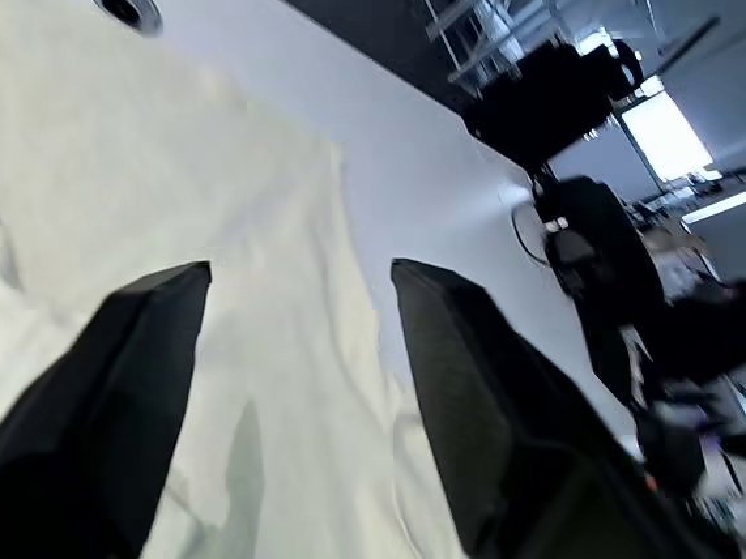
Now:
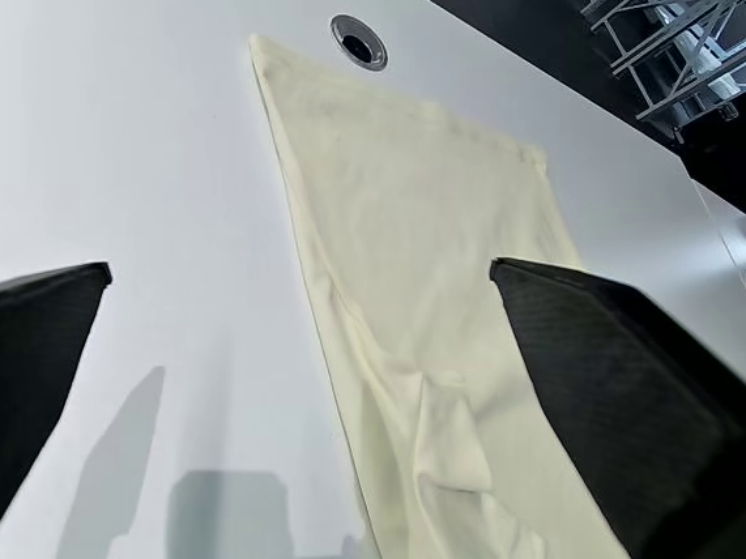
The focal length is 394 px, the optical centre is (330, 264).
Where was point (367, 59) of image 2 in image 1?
[133, 20]
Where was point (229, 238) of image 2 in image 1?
out of view
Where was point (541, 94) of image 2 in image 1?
[338, 64]
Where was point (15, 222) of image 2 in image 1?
out of view
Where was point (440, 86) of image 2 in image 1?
[226, 54]
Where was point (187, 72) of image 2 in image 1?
out of view
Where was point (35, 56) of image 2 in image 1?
out of view
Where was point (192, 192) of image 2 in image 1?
out of view
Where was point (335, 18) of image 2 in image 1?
out of view
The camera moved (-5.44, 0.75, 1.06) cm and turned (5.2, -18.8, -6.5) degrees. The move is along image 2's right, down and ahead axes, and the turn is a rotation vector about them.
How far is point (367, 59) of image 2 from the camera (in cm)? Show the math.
In image 1: (133, 20)
Lens distortion: small
With the camera's turn undone = (133, 20) rotated by (-5.2, 18.8, 6.5) degrees = (304, 74)
Disparity in x = 304 - 367 = -63 px
Pixels from centre = 304 - 330 = -26 px
Depth = (focal length * move right - pixels from centre * move ahead) / disparity = (394 * (-5.44) - (-26) * 1.06) / (-63) = (-2143.36 - (-27.56)) / (-63) = -2115.8 / (-63) = 33.6 cm
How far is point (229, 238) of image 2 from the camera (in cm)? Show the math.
In image 1: out of view, so can't triangulate
Depth ≈ 20.1 cm
